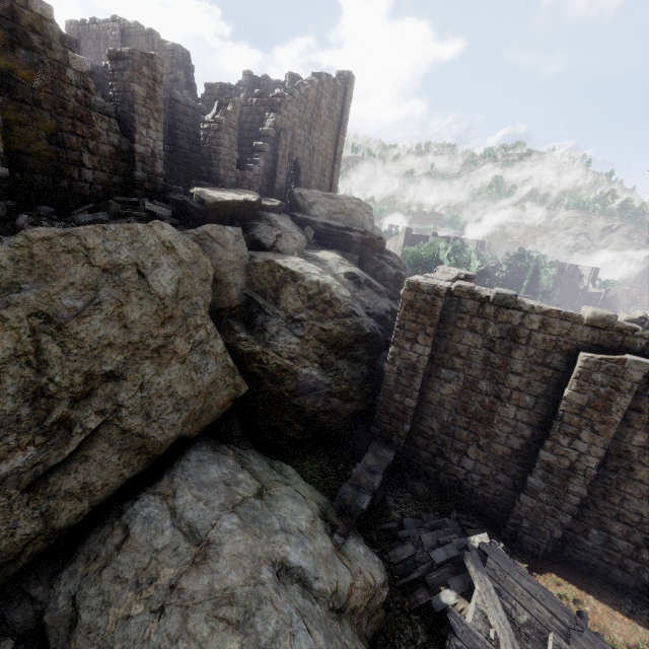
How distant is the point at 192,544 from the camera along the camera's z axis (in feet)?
22.1

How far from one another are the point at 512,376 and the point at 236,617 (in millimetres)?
9012

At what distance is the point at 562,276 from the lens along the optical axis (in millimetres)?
69750

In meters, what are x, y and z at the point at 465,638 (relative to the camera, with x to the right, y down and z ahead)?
(2.84, 6.30, 6.52)

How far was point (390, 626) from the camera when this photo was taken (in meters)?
7.38

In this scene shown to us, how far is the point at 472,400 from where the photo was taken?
414 inches

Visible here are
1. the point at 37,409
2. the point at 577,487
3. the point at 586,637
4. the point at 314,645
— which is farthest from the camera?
the point at 577,487

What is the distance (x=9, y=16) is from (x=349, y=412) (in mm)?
15619

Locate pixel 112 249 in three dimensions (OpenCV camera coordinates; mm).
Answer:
(-5417, -1900, 8273)

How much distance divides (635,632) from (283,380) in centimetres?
1158

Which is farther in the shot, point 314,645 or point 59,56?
point 59,56

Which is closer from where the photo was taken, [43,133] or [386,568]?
[386,568]

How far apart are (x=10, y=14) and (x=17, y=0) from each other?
464mm

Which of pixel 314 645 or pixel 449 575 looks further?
pixel 449 575

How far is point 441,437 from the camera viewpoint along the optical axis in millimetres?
11312

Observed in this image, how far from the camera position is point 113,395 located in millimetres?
7746

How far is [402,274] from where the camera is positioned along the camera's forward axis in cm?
2238

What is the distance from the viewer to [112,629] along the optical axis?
5.59 metres

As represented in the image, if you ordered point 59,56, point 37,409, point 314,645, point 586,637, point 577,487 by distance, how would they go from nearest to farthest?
point 314,645
point 37,409
point 586,637
point 577,487
point 59,56

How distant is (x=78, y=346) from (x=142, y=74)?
10834mm

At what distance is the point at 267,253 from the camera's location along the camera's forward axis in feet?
44.7

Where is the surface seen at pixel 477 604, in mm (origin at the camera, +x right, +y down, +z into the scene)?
(3300, 6062, 7016)

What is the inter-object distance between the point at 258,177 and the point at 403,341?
14.8 meters
